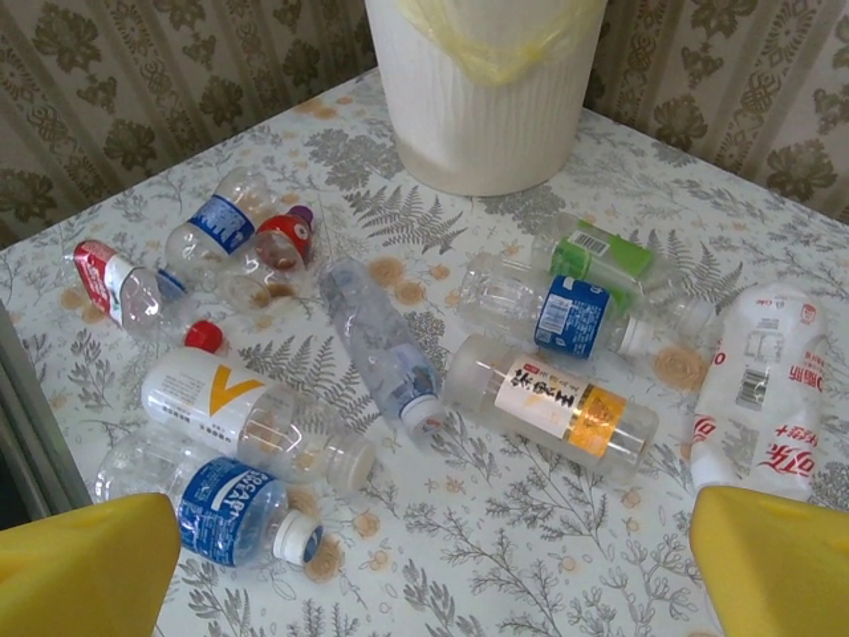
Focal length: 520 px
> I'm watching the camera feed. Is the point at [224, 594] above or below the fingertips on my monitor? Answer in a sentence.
The point at [224, 594] appears below the fingertips in the image.
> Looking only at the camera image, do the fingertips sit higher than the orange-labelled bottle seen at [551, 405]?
No.
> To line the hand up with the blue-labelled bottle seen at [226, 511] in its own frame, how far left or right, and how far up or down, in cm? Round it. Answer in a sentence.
The in-plane displacement from the gripper axis to the blue-labelled bottle seen at [226, 511] amounts to 13 centimeters to the left and 18 centimeters down.
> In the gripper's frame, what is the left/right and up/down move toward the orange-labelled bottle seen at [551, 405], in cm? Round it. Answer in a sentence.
In the tool frame, pointing the fingers straight at the orange-labelled bottle seen at [551, 405] calls for a shift of 9 centimeters to the right and 14 centimeters down.
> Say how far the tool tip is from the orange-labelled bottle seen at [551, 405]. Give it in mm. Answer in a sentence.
Distance from the claw tips to the orange-labelled bottle seen at [551, 405] is estimated at 289 millimeters.
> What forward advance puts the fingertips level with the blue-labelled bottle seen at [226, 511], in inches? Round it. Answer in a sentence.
For the fingertips to be even with the blue-labelled bottle seen at [226, 511], the arm must advance 7 inches.
